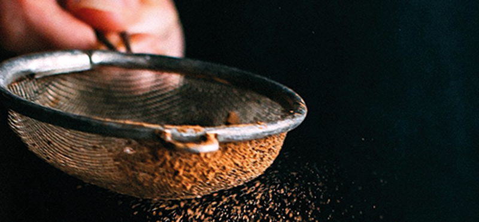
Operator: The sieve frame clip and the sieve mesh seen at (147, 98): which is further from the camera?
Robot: the sieve mesh
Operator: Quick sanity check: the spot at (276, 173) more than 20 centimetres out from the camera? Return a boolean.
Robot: true
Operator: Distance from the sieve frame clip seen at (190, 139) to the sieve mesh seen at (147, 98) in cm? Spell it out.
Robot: eight centimetres
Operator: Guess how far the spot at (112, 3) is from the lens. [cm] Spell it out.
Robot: twenty-three centimetres
